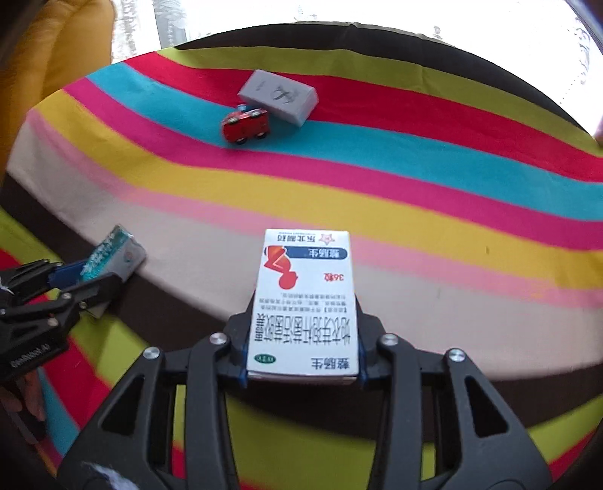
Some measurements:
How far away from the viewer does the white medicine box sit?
About 3.6 in.
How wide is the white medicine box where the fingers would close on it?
Looks like 1.6 in.
